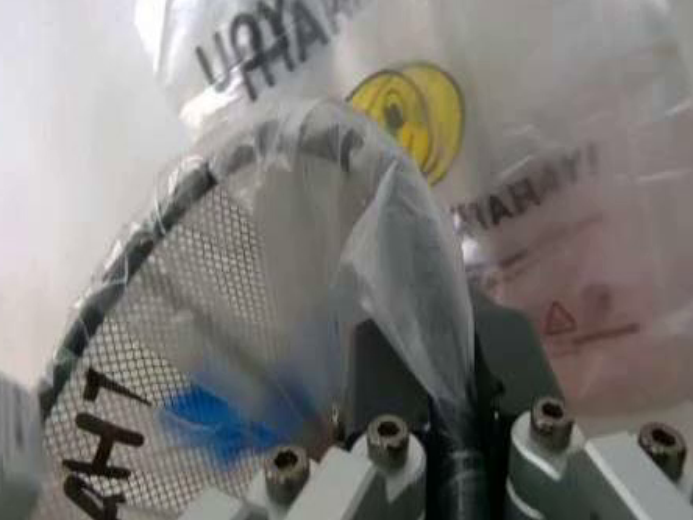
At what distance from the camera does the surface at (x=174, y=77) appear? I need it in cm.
41.0 cm or so.

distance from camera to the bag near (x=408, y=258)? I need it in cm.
About 11.8 cm.

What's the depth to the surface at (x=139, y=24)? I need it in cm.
It's 40.9 cm away.

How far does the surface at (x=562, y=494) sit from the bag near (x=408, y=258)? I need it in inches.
roughly 2.0 in

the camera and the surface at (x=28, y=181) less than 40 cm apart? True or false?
false

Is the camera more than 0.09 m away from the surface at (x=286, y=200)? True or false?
true

